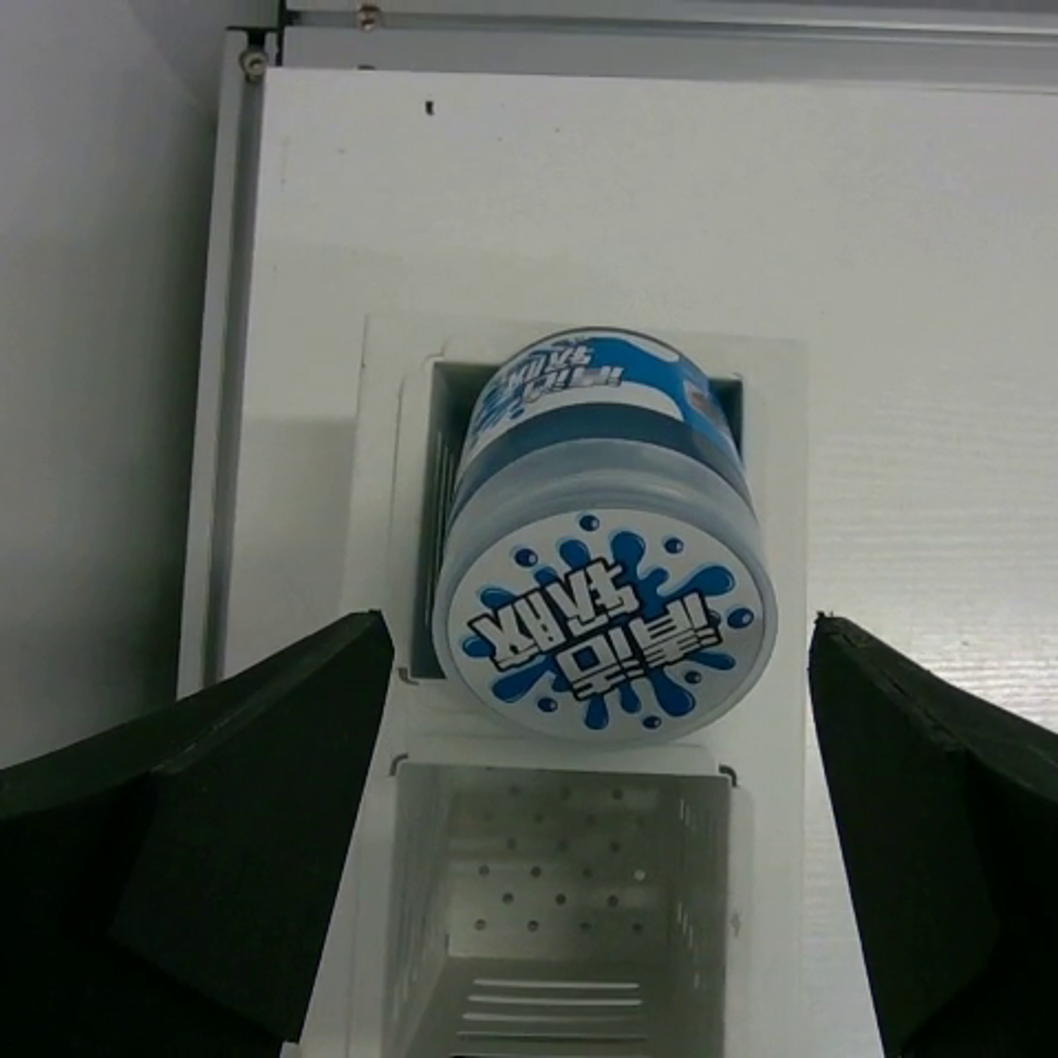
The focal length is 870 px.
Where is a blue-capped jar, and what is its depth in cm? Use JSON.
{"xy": [605, 589], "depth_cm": 14.7}
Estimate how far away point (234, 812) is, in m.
0.094
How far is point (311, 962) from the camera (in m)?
0.117
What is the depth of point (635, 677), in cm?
15.5
